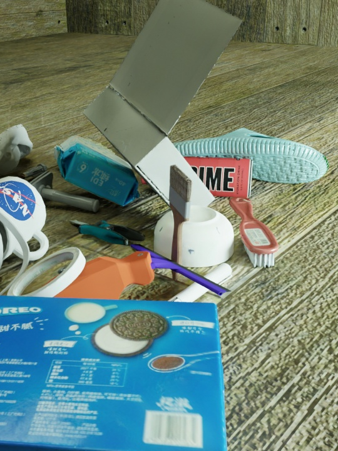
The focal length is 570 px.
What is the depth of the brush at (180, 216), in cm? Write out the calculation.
Edges: (180, 169), (178, 263)
True size across the view ≈ 10.7 cm
Apparent size = √((180 − 178)² + (263 − 169)²) = 94 px
Depth = focal length × true size ÷ apparent size = 570 × 10.7 ÷ 94 = 64.9 cm
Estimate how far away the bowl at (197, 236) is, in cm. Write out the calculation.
Edges: (153, 236), (233, 236)
True size across the view ≈ 10.5 cm
Apparent size = 233 − 153 = 80 px
Depth = focal length × true size ÷ apparent size = 570 × 10.5 ÷ 80 = 74.8 cm
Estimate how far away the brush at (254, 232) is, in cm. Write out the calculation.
Edges: (241, 197), (269, 266)
True size across the view ≈ 10.0 cm
Apparent size = √((269 − 241)² + (266 − 197)²) = 74 px
Depth = focal length × true size ÷ apparent size = 570 × 10.0 ÷ 74 = 77.0 cm
